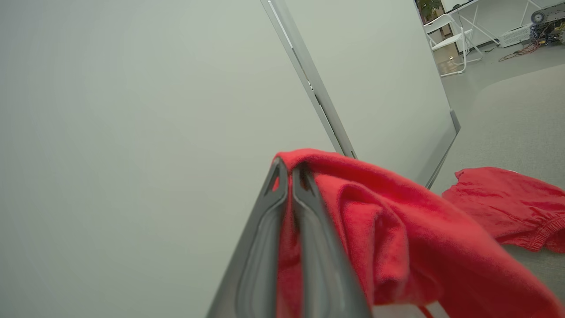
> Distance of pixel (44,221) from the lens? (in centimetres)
33.2 centimetres
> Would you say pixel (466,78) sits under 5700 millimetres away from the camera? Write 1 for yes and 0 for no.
1
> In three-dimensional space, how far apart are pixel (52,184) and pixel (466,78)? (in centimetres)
339.1 centimetres
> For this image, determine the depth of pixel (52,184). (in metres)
0.342 metres
